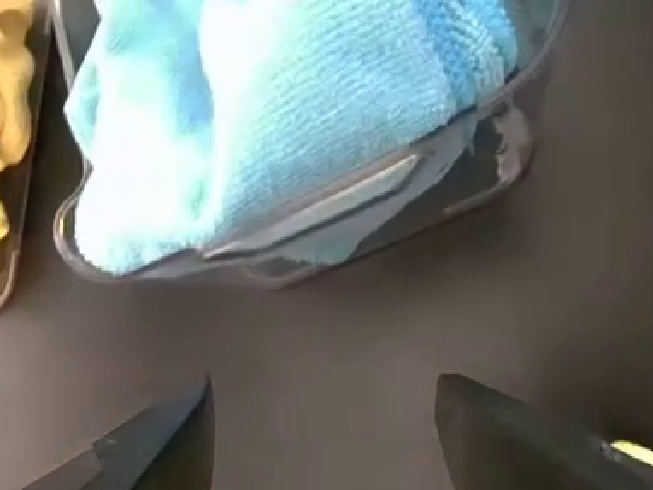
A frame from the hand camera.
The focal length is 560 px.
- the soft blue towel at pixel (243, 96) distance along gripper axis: 1.8 inches.
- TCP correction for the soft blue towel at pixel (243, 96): Left 0.7 inches, then up 2.3 inches.
